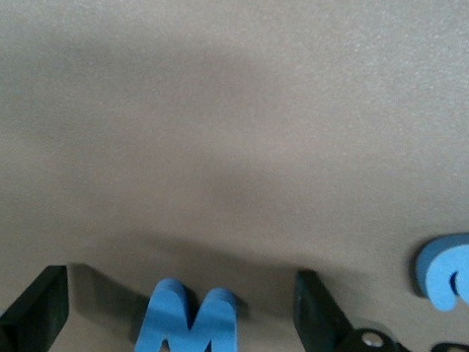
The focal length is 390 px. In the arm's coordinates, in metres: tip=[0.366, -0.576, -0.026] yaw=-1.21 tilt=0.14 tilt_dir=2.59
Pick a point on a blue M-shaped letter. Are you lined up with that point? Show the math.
Blue M-shaped letter: pixel (166, 323)
Going straight down, the gripper lands at: (182, 288)
Gap right in the picture ~ -0.001 m
Gap up in the picture ~ 0.000 m
Picture right, in the arm's axes = (cos(yaw), sin(yaw)) = (cos(-1.21), sin(-1.21)) = (0.353, -0.936)
Picture up, in the arm's axes = (-sin(yaw), cos(yaw)) = (0.936, 0.353)
Move = gap right * picture right + gap up * picture up = -0.001 * (0.353, -0.936) + 0.000 * (0.936, 0.353) = (0.000, 0.001) m
New position = tip + move = (0.366, -0.576) + (0.000, 0.001) = (0.366, -0.575) m
Distance to move = sqrt(0.000**2 + 0.001**2) = 0.001 m
Lined up (within 0.02 m)? 0.001 < 0.02, so yes
